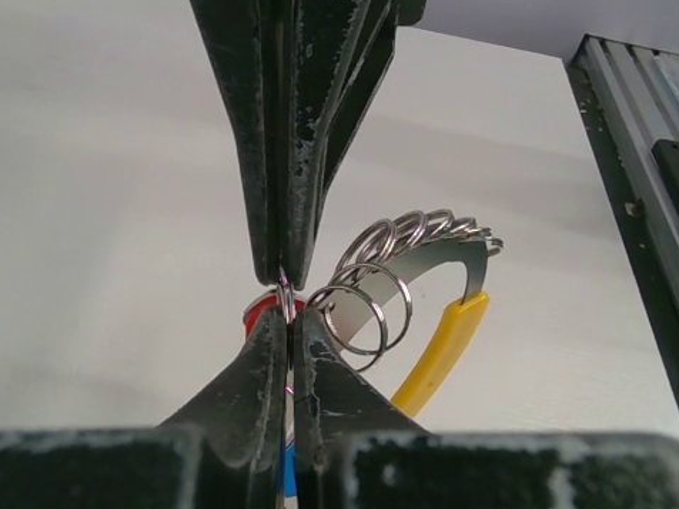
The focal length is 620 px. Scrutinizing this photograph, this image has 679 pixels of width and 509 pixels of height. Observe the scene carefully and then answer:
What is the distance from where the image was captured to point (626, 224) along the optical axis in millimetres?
464

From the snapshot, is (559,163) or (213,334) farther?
(559,163)

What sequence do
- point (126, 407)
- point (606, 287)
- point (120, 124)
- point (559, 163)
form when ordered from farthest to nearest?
point (559, 163) > point (120, 124) > point (606, 287) > point (126, 407)

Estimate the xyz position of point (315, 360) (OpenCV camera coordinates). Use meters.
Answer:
(-0.004, 0.018, 0.108)

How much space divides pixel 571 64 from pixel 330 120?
2.123 feet

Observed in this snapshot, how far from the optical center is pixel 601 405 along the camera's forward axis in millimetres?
328

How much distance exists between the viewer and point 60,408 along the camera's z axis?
0.271 metres

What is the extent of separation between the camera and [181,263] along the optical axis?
34.9cm

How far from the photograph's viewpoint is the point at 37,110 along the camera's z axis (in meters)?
0.429

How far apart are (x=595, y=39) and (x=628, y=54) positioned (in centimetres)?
3.8

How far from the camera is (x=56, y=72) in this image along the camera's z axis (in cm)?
47.0

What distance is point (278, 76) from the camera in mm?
130

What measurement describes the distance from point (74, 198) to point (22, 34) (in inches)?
8.87

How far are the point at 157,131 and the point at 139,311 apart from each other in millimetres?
168

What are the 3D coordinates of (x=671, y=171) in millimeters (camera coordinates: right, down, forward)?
(254, -64, 488)

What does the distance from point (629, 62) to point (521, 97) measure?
17.5 centimetres

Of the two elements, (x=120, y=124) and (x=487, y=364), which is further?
(x=120, y=124)

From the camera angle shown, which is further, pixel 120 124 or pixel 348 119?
pixel 120 124

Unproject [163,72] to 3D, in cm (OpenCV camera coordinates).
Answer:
(-14.5, -15.0, 49.7)

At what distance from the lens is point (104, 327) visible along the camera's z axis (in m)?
0.308

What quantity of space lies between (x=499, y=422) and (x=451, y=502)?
0.970ft

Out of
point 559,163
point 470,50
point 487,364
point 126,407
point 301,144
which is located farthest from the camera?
point 470,50

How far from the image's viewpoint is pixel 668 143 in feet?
1.708
